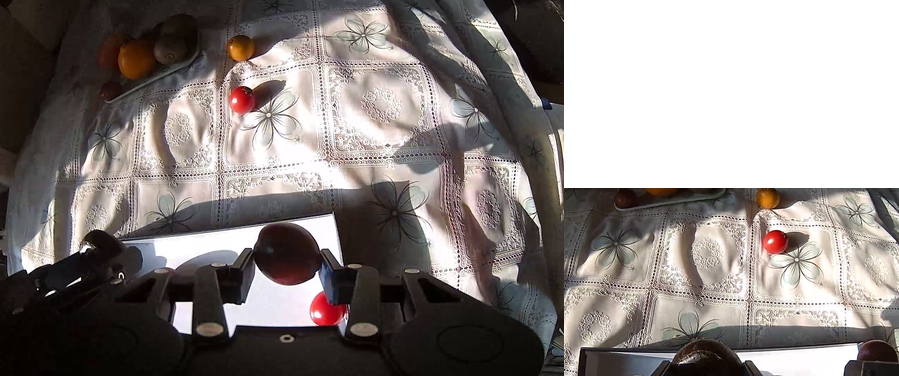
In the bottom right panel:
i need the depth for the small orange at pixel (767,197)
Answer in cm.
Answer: around 33.9 cm
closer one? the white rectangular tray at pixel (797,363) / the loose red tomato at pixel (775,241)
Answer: the white rectangular tray
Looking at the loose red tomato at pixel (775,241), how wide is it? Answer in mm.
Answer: around 37 mm
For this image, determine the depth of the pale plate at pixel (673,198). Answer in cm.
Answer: around 36.7 cm
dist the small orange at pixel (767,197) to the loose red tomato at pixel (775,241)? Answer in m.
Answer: around 0.083 m
